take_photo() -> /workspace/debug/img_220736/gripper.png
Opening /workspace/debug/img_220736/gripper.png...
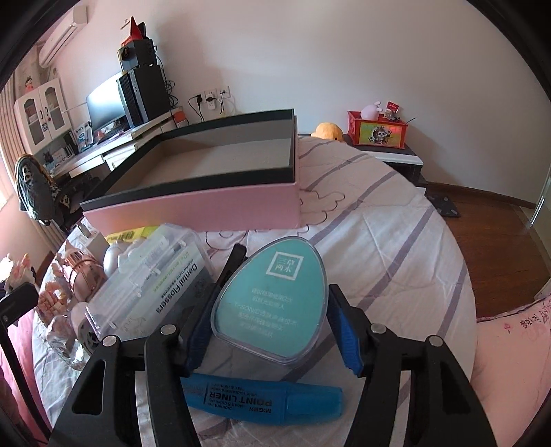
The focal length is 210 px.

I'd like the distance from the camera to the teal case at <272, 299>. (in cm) 9.5 centimetres
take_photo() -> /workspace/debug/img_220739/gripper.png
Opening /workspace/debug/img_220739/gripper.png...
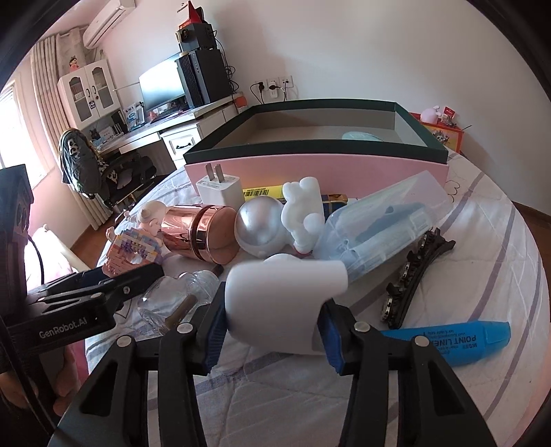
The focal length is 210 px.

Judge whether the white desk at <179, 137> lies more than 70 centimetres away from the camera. yes
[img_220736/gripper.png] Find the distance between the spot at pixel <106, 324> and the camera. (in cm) 8.0 centimetres
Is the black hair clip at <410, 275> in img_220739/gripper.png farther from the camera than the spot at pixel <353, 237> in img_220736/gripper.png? no
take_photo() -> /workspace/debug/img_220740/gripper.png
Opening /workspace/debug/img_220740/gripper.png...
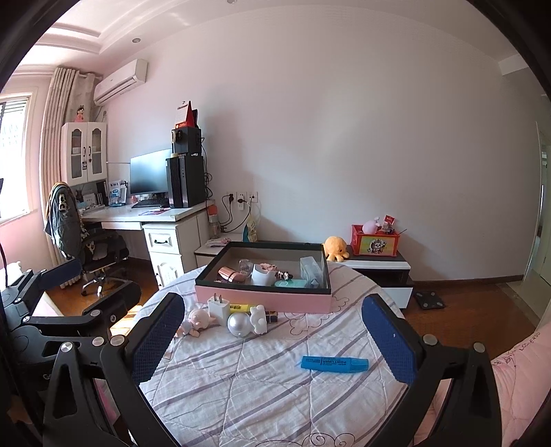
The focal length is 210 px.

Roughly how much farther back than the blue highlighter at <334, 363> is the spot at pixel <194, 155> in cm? 113.2 centimetres
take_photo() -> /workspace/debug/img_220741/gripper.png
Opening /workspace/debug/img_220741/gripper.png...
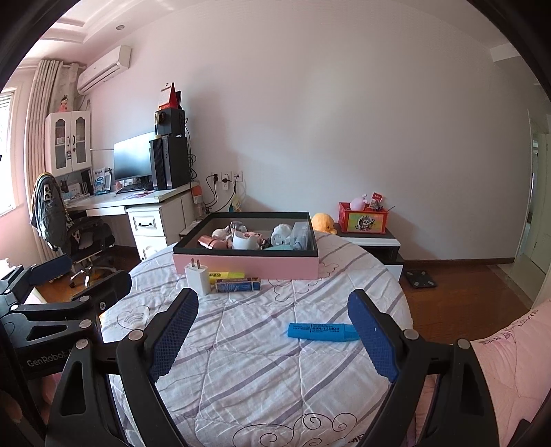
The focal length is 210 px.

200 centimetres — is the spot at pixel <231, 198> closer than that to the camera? yes
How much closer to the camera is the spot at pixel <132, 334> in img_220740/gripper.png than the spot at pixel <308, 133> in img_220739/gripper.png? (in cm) 26.7 centimetres
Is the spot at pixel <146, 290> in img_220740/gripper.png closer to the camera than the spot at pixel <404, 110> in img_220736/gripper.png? no
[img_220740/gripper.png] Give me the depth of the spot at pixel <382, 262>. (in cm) 127.3 centimetres
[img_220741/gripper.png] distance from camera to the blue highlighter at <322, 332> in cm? 24.7 centimetres
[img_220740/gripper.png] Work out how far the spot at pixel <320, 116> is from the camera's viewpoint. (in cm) 135.6 centimetres
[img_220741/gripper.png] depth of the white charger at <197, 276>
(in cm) 33.3 centimetres
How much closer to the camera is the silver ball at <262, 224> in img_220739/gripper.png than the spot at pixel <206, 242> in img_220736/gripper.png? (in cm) 4.6 centimetres
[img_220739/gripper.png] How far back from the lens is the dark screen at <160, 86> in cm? 116.3 centimetres
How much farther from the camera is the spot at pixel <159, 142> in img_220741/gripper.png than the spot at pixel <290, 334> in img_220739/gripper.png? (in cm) 108.8 centimetres
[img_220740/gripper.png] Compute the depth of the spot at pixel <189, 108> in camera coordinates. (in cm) 127.0 centimetres
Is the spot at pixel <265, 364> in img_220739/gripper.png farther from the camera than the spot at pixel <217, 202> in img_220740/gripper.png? no
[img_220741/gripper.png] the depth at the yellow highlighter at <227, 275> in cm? 37.7 centimetres
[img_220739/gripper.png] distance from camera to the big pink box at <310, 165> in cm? 18.5 centimetres
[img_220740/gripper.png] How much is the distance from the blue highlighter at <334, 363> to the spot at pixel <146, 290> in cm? 187.4 centimetres
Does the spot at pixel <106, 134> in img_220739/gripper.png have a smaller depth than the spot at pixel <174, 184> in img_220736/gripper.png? no
